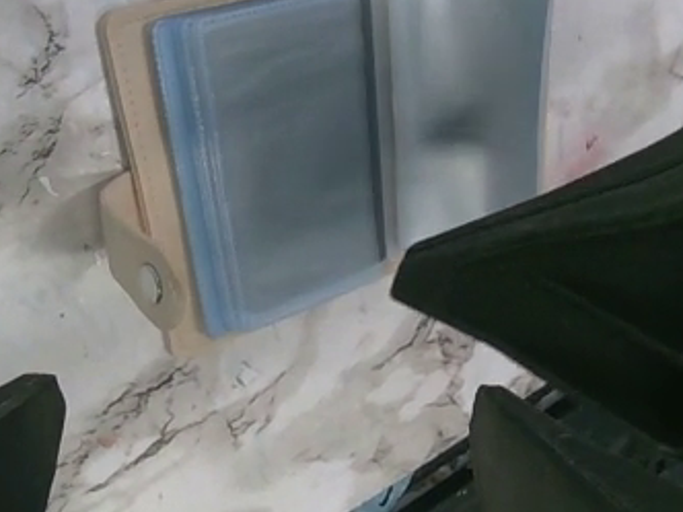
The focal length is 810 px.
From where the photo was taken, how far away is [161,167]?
221 mm

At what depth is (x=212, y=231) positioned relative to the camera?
0.760 ft

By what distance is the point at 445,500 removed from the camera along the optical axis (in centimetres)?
36.2

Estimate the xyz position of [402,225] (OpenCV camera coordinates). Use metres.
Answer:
(0.020, -0.010, 0.275)

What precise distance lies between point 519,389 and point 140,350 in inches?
7.40

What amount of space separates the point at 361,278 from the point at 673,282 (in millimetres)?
112

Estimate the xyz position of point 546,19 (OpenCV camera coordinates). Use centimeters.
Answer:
(5.8, -6.7, 23.9)

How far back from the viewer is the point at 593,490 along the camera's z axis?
0.09 meters

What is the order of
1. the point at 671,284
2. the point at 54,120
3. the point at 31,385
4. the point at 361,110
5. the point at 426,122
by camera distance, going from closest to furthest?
the point at 31,385 → the point at 671,284 → the point at 54,120 → the point at 361,110 → the point at 426,122

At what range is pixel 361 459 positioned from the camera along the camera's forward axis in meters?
0.32

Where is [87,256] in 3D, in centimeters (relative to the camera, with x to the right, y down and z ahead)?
(-7.1, 0.0, 22.1)

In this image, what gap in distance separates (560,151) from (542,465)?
0.23 meters

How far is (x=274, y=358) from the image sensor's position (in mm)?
272

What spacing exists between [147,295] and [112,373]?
2.9cm

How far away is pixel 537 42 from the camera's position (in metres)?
0.24

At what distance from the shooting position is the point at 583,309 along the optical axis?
190 millimetres

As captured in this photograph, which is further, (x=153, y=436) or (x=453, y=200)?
(x=453, y=200)

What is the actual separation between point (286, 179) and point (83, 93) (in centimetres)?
6.4

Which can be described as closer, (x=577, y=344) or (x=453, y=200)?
(x=577, y=344)

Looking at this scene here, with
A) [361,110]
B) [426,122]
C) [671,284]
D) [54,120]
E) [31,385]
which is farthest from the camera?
[426,122]

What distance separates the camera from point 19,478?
12.3 cm

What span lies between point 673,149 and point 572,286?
3.7cm

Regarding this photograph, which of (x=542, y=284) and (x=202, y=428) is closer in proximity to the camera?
(x=542, y=284)
